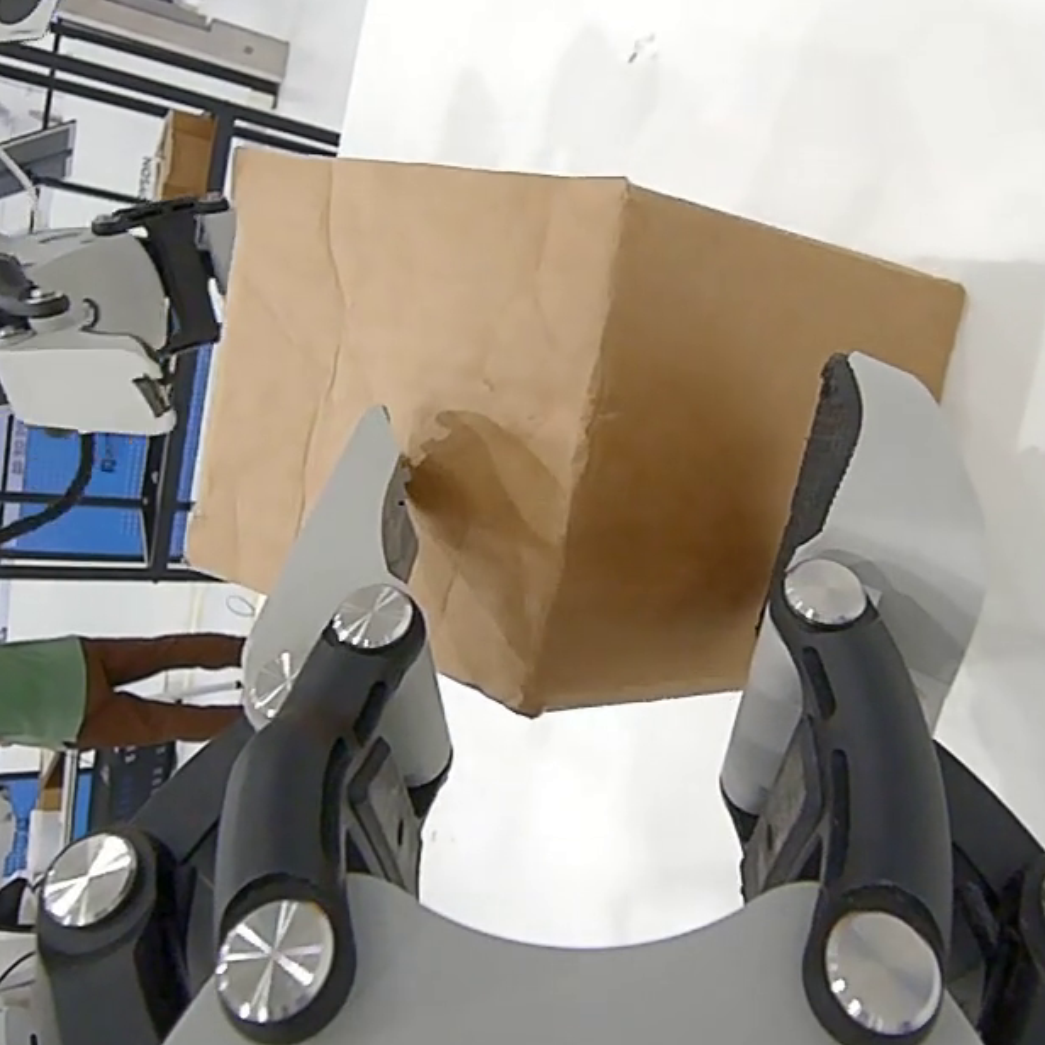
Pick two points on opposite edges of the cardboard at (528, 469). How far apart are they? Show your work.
Actual size ≈ 7.7 cm
Edge pixels: (464, 681), (618, 180)
Apparent size = sqrt((618 - 464)^2 + (681 - 180)^2) = 524 px
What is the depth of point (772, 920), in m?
0.061
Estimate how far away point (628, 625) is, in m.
0.121
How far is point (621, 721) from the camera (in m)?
0.240
